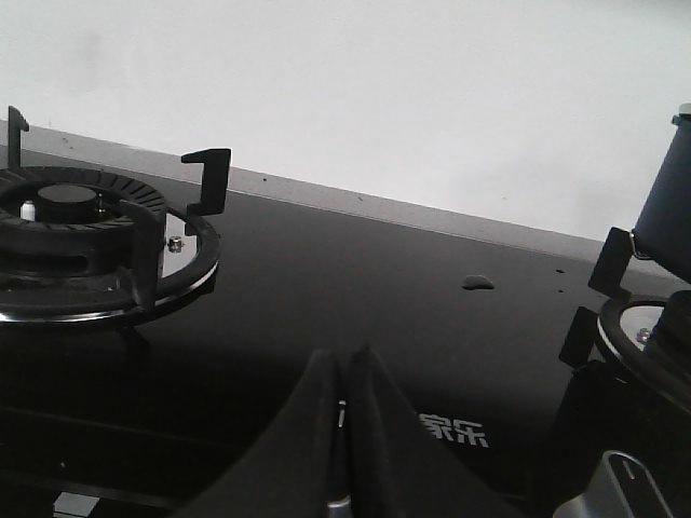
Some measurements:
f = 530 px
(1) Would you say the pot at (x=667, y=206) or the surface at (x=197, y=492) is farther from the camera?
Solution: pot at (x=667, y=206)
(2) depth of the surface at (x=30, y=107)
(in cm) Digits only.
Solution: 55.0
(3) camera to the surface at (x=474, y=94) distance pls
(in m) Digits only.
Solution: 0.538
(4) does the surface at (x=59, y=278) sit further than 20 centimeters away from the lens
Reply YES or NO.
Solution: YES.
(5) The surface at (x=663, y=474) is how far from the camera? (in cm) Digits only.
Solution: 25.0
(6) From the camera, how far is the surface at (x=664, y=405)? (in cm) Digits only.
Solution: 30.5
